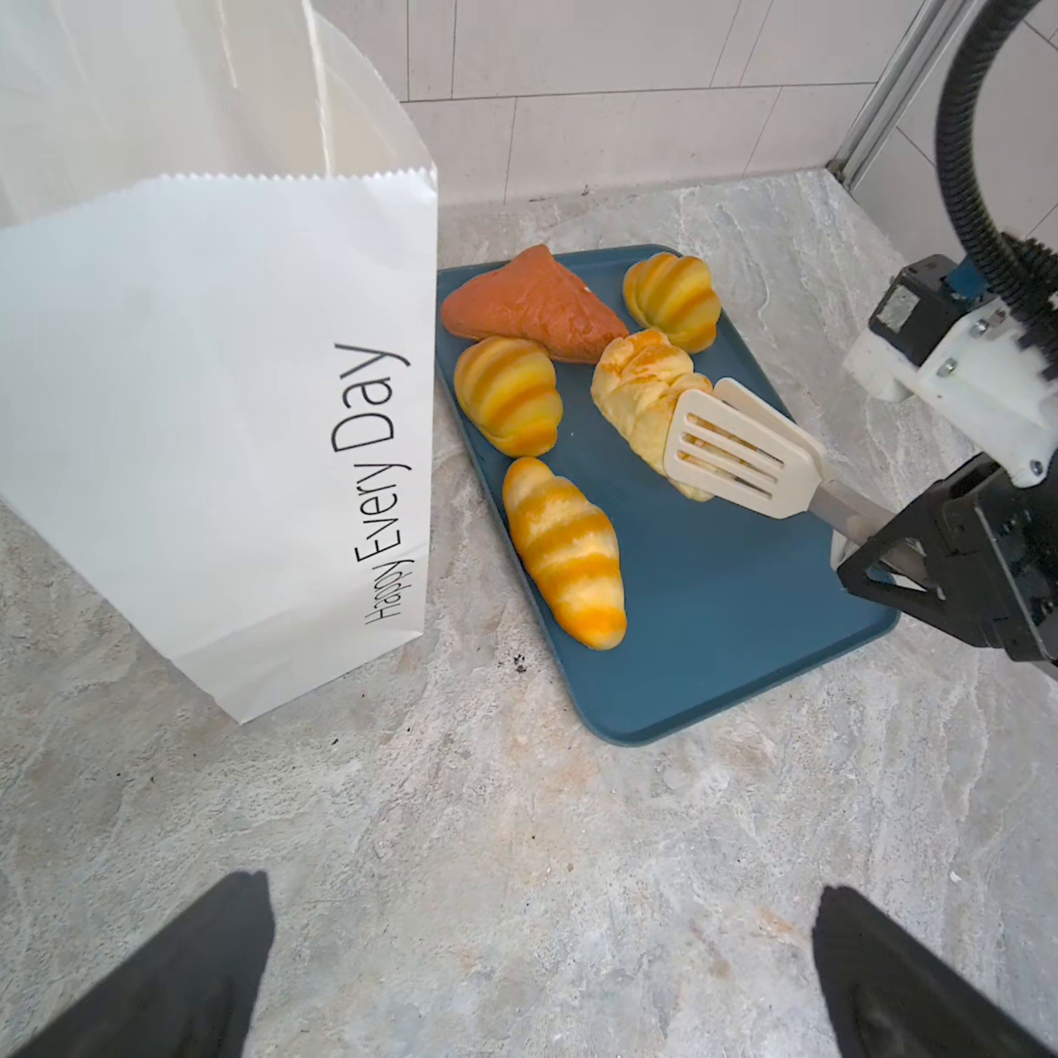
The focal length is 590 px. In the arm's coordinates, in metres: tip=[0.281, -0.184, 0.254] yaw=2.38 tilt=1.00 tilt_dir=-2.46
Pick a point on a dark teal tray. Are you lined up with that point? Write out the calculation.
Dark teal tray: pixel (741, 611)
Going straight down, the gripper lands at: (444, 917)
Error right in the image ≈ 0.194 m
Error up in the image ≈ 0.175 m
Image right, in the arm's axes = (cos(yaw), sin(yaw)) = (cos(2.38), sin(2.38)) = (-0.724, 0.690)
Image up, in the arm's axes = (-sin(yaw), cos(yaw)) = (-0.690, -0.724)
Move = error right × image right + error up × image up = 0.194 × (-0.724, 0.690) + 0.175 × (-0.690, -0.724) = (-0.261, 0.007) m
Target = tip + move = (0.281, -0.184) + (-0.261, 0.007) = (0.020, -0.177) m
Distance to move = √((-0.261)² + 0.007²) = 0.261 m
Lined up (within 0.02 m)? 0.261 ≥ 0.02, so no
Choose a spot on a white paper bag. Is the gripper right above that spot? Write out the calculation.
White paper bag: pixel (153, 339)
Going straight down, the gripper lands at: (444, 917)
Error right in the image ≈ -0.085 m
Error up in the image ≈ 0.100 m
Image right, in the arm's axes = (cos(yaw), sin(yaw)) = (cos(2.38), sin(2.38)) = (-0.724, 0.690)
Image up, in the arm's axes = (-sin(yaw), cos(yaw)) = (-0.690, -0.724)
Move = error right × image right + error up × image up = -0.085 × (-0.724, 0.690) + 0.100 × (-0.690, -0.724) = (-0.007, -0.131) m
Target = tip + move = (0.281, -0.184) + (-0.007, -0.131) = (0.274, -0.315) m
Distance to move = √((-0.007)² + (-0.131)²) = 0.131 m
Lined up (within 0.02 m)? 0.131 ≥ 0.02, so no
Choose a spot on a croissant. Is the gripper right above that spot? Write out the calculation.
Croissant: pixel (559, 531)
Going straight down, the gripper lands at: (444, 917)
Error right in the image ≈ 0.054 m
Error up in the image ≈ 0.200 m
Image right, in the arm's axes = (cos(yaw), sin(yaw)) = (cos(2.38), sin(2.38)) = (-0.724, 0.690)
Image up, in the arm's axes = (-sin(yaw), cos(yaw)) = (-0.690, -0.724)
Move = error right × image right + error up × image up = 0.054 × (-0.724, 0.690) + 0.200 × (-0.690, -0.724) = (-0.177, -0.108) m
Target = tip + move = (0.281, -0.184) + (-0.177, -0.108) = (0.104, -0.292) m
Distance to move = √((-0.177)² + (-0.108)²) = 0.207 m
Lined up (within 0.02 m)? 0.207 ≥ 0.02, so no
